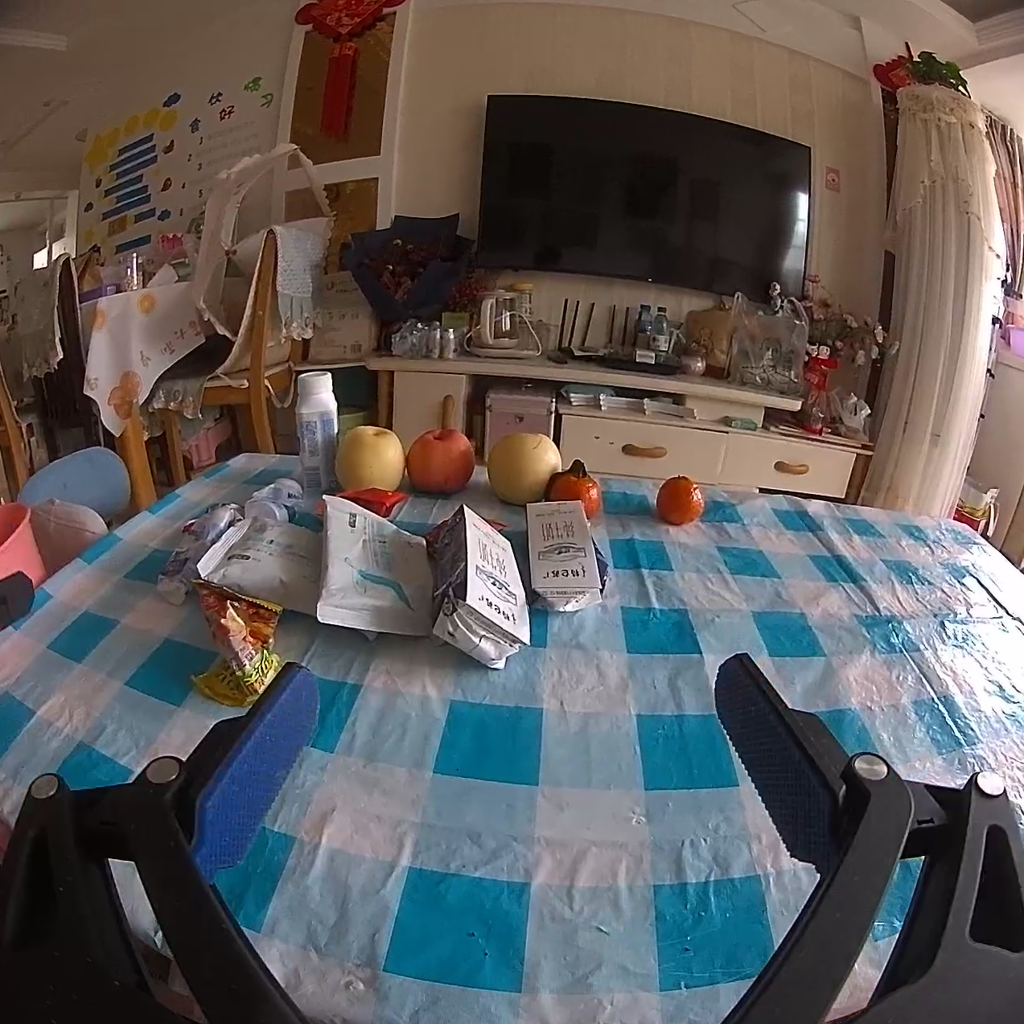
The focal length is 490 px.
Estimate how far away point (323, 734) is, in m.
0.246
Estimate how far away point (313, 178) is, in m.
1.317
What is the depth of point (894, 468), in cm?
138.7
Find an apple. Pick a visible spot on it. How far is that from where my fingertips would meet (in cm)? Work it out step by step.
Where the fingertips would meet: pixel (519, 661), depth ≈ 12.9 cm
Apple: pixel (368, 459), depth ≈ 50.3 cm
Ahead = object depth - fingertip depth = 50.3 - 12.9 = 37.4 cm
Right of the fingertips ≈ -15.6 cm
Down from the fingertips ≈ -10.6 cm
Total distance = sqrt(ahead^2 + right^2 + down^2) = sqrt(37.4^2 + (-15.6)^2 + (-10.6)^2) = 41.9 cm
